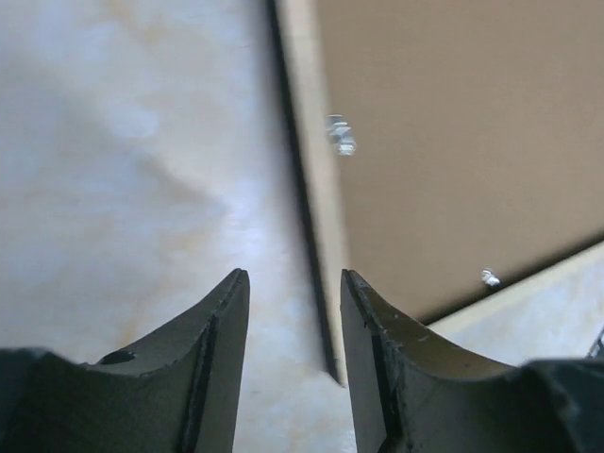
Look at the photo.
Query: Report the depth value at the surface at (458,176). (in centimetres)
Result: approx. 27.4 cm
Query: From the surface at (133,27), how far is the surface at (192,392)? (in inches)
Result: approx. 6.4 in
